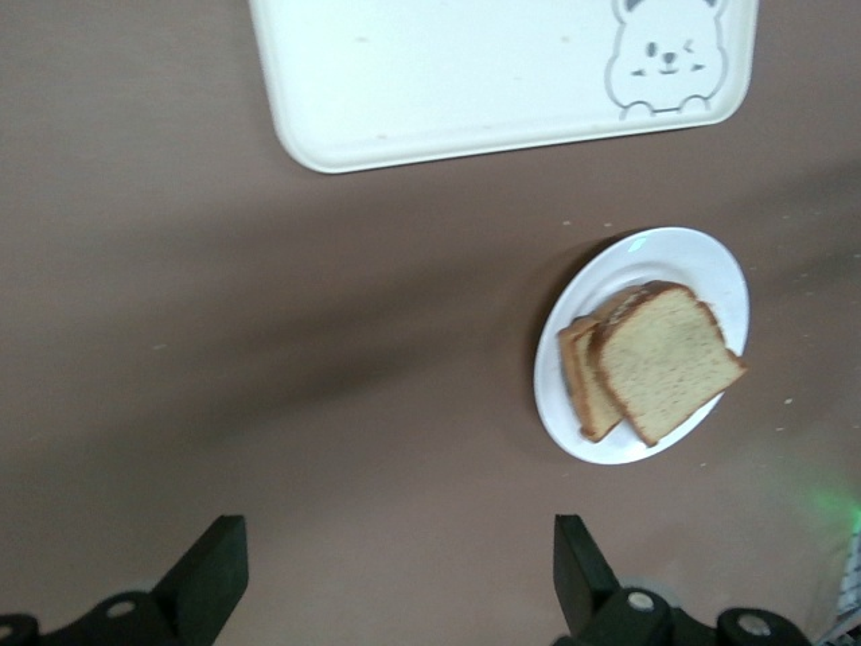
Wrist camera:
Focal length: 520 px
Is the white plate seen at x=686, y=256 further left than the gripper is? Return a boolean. false
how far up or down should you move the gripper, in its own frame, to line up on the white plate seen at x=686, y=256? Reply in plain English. About 100 millimetres up.
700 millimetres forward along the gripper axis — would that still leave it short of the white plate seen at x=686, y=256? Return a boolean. false
